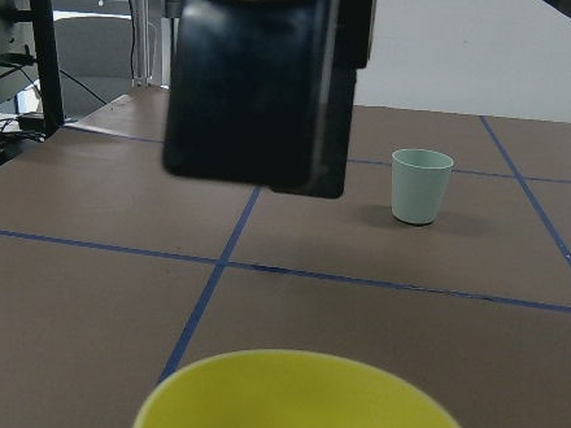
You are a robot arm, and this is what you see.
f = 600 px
> How much distance lies between the surface at (414, 135) and the surface at (260, 228), point to point? (in millimetres) Spell it out.
five hundred thirty-two millimetres
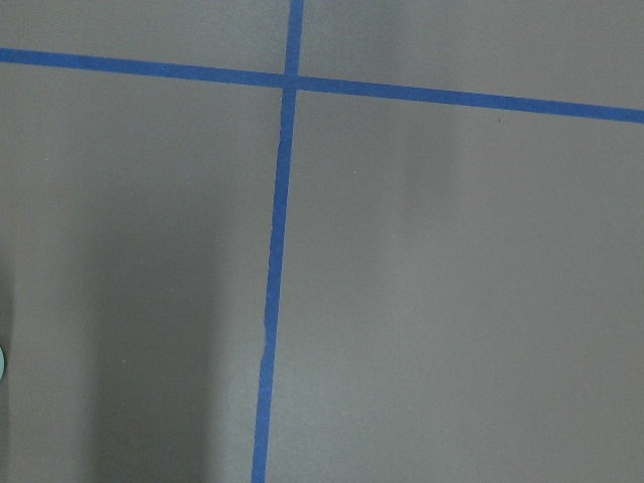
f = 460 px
> How much distance lies between the surface at (306, 361) and the surface at (250, 96), point to point? (in millimetres) Spell it out.
two hundred two millimetres
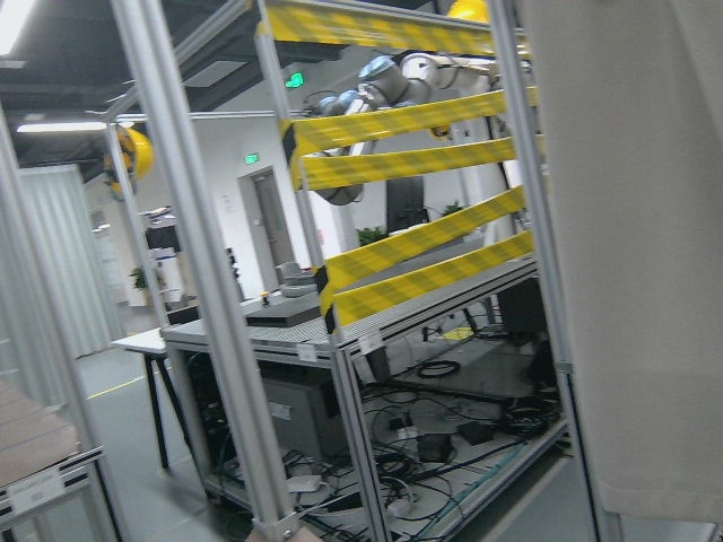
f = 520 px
> How much distance lies between the surface at (423, 165) and the surface at (705, 127), point to point? (in millimetres) Spell it out.
one thousand sixty-seven millimetres
